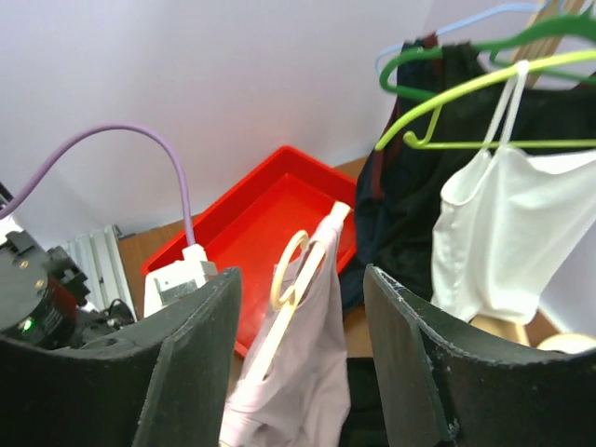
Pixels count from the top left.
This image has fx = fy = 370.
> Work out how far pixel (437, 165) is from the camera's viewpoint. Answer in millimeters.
575 millimeters.
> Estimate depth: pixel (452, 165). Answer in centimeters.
54.9 centimeters.
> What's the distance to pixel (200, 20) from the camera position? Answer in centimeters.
57.9 centimeters.
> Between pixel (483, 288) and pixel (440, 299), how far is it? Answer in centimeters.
9.2 centimeters.
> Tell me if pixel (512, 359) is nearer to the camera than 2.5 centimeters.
No.
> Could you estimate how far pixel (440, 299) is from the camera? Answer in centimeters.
55.8 centimeters.
